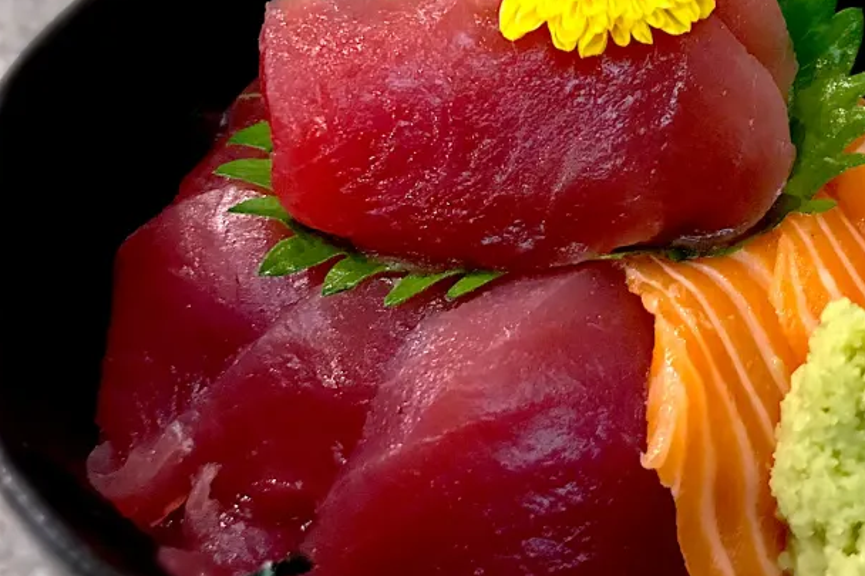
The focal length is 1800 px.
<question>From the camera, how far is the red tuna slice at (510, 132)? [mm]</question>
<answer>I'd say 194 millimeters.</answer>
